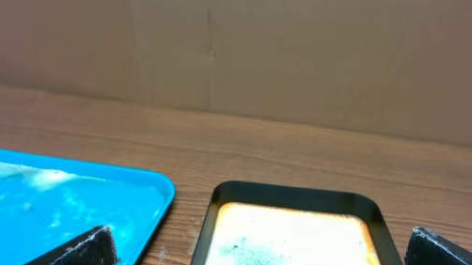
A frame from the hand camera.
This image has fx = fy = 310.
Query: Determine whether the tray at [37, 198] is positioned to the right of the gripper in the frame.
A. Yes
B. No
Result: B. No
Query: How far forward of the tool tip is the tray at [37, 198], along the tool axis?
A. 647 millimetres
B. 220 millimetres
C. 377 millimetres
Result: B. 220 millimetres
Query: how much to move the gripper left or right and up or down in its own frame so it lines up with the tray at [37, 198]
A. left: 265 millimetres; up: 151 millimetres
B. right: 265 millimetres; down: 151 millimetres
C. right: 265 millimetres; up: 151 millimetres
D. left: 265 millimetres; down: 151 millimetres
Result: D. left: 265 millimetres; down: 151 millimetres
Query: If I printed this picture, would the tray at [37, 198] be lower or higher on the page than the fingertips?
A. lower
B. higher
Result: B. higher
